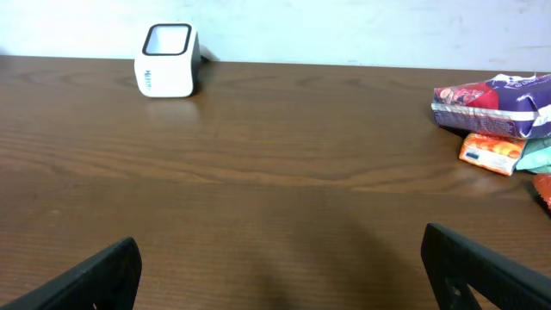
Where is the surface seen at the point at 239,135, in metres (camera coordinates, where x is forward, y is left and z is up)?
(0.383, 0.045, 0.025)

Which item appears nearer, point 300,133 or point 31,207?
point 31,207

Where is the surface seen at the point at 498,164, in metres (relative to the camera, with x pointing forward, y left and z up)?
(0.311, -0.254, -0.013)

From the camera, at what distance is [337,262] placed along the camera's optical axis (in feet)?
0.782

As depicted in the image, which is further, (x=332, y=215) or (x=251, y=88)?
(x=251, y=88)

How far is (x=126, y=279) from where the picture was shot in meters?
0.088

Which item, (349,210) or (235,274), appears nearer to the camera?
(235,274)

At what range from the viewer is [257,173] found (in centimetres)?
32.4

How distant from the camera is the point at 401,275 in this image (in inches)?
8.98

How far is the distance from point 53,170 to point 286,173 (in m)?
0.274

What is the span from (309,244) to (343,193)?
0.076 meters

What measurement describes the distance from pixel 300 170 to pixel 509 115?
22.7cm

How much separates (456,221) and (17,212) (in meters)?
0.437

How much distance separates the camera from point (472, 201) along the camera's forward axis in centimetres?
29.1

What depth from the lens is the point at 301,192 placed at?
30.1 cm

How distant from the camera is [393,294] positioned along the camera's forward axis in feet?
0.712

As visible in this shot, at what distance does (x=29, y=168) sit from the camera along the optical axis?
330 mm
